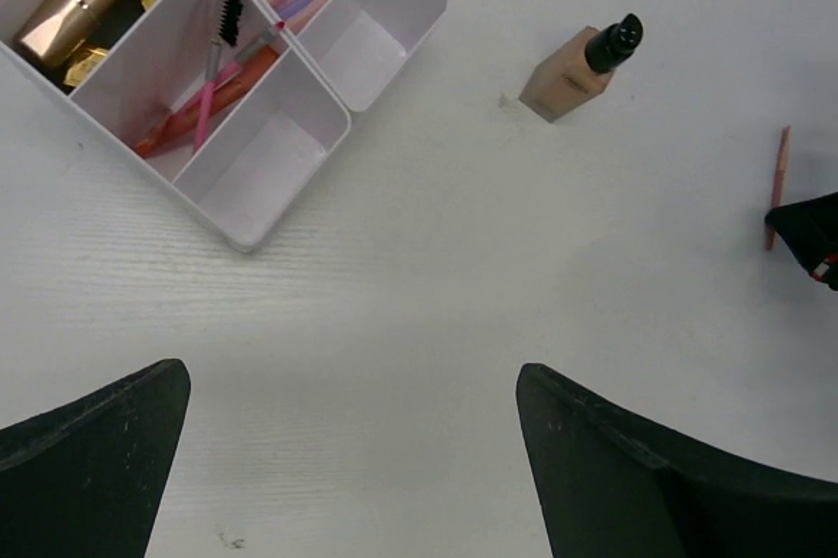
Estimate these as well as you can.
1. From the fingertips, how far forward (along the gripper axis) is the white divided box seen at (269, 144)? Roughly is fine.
23 cm
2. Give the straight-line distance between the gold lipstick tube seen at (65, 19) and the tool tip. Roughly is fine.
23 cm
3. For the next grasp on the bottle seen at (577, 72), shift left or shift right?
right
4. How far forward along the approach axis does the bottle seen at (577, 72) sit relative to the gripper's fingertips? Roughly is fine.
25 cm
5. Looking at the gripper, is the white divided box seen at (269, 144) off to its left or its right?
left
